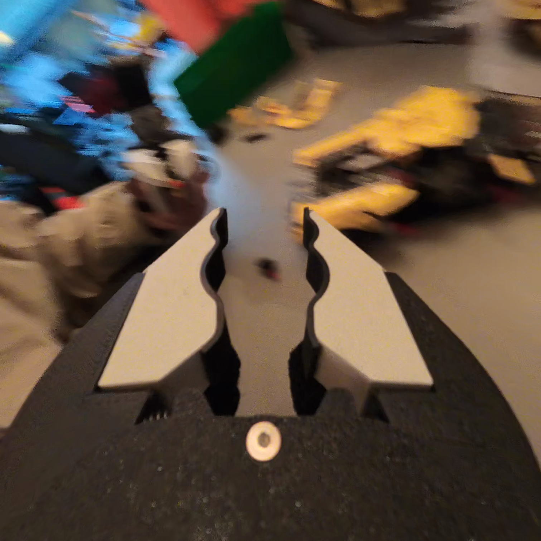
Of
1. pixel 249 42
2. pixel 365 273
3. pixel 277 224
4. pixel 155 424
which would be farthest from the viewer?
pixel 249 42

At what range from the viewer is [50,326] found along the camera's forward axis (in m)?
0.38

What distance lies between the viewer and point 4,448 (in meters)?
0.06

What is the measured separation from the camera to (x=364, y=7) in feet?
1.31

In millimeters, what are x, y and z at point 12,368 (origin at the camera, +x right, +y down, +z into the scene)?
(-263, 98, 305)

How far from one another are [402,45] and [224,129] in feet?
1.17

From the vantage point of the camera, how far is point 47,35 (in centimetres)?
428.5

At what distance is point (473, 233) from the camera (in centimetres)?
22.2

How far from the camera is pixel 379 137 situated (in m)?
0.23

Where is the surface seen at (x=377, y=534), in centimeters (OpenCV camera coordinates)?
(1.5, 3.6, 4.4)

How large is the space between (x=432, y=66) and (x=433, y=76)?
24 millimetres

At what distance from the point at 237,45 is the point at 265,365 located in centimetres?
58.3

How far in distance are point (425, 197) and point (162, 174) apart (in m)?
0.22

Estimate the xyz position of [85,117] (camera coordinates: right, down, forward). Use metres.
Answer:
(-2.606, -2.172, 3.842)

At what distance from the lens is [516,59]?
9.45 inches

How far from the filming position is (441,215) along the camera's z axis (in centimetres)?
24.1

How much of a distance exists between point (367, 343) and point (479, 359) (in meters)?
0.16

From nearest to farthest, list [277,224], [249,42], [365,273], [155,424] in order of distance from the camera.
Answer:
[155,424] → [365,273] → [277,224] → [249,42]

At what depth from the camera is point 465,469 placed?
53mm

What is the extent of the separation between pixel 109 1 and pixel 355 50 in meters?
6.19

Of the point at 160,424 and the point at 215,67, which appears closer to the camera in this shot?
the point at 160,424

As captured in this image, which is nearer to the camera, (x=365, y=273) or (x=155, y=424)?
(x=155, y=424)
